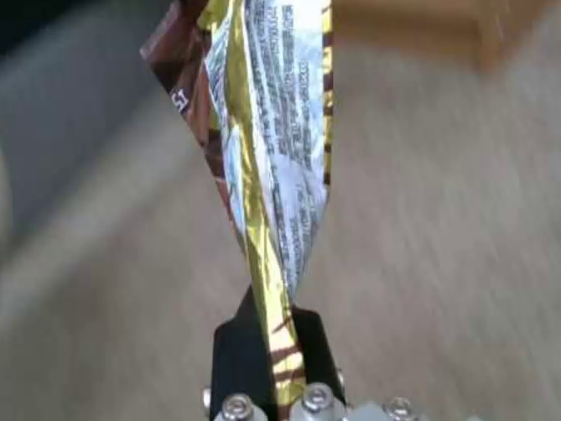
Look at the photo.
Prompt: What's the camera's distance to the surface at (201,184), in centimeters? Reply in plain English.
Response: About 61.2 centimetres.

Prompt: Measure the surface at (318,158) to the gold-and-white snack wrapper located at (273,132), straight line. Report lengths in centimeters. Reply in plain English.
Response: Looks like 1.3 centimetres.

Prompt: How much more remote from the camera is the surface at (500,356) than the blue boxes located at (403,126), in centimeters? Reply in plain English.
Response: I can't find the blue boxes in this picture.

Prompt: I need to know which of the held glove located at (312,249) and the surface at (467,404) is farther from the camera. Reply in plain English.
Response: No held glove in view, so I can't say.

